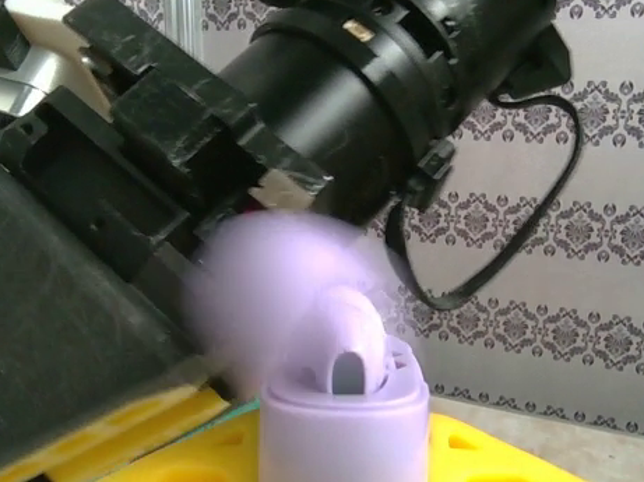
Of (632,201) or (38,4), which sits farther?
(632,201)

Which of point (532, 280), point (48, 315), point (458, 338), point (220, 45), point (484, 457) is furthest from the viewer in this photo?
point (220, 45)

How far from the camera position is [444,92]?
5.46 inches

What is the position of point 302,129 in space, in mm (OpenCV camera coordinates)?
(-4, -24, 118)

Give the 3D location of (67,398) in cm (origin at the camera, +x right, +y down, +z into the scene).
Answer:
(-4.1, 2.6, 9.0)

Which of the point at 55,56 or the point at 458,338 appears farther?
the point at 458,338

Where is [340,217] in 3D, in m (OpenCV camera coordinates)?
(0.004, -0.005, 0.126)

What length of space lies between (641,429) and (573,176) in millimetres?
319

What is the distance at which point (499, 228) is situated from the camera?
0.667 m

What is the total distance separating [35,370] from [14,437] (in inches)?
0.43

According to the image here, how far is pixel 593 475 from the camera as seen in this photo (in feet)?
1.691

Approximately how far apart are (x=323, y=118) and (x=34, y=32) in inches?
3.23

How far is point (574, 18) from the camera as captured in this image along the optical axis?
1.905 feet

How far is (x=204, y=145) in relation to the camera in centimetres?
9.3

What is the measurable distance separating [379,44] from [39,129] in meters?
0.074

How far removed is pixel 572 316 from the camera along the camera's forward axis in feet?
2.143

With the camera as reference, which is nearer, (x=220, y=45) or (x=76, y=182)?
(x=76, y=182)

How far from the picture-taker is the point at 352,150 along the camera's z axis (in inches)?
4.86

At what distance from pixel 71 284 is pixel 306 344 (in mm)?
49

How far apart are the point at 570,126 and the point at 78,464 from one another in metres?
0.612

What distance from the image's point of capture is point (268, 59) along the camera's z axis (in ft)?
0.413

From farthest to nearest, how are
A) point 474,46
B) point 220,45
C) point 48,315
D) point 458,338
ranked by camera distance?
point 220,45 → point 458,338 → point 474,46 → point 48,315

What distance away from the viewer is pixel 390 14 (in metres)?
0.131
